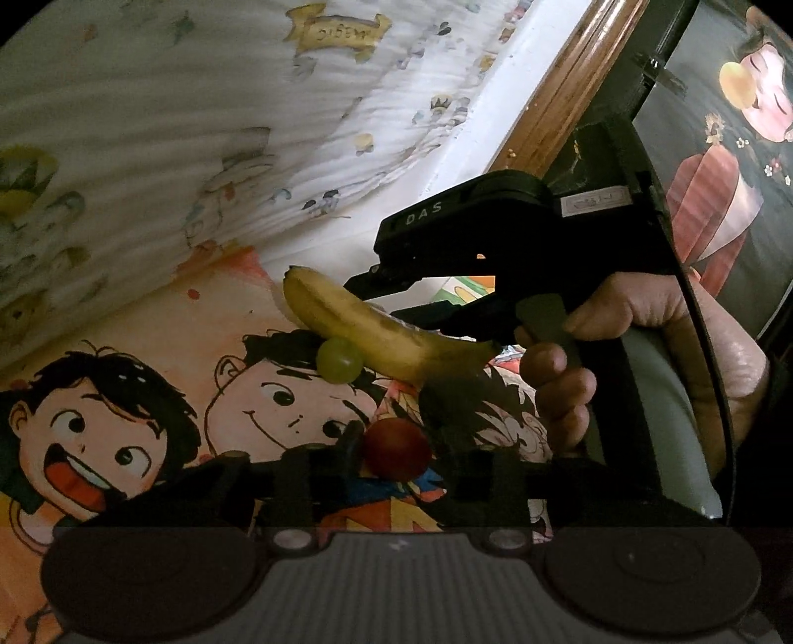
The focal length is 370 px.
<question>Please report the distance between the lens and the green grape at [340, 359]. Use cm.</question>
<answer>19.1 cm.</answer>
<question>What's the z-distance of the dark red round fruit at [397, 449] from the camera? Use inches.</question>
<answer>5.9 in.</answer>
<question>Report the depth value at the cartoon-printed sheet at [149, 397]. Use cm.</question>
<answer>12.5 cm.</answer>
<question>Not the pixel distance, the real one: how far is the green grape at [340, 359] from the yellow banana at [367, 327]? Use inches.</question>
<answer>1.0 in.</answer>
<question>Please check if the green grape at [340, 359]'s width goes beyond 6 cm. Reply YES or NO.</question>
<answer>NO.</answer>
